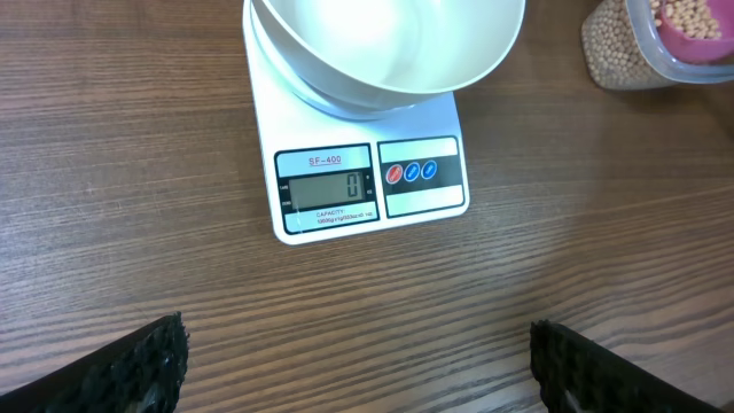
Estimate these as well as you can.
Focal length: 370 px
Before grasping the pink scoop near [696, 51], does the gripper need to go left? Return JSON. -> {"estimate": false}
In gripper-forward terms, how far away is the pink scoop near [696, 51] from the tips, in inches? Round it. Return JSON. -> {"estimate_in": 10}
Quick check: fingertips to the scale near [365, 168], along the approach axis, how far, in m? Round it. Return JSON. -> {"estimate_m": 0.18}
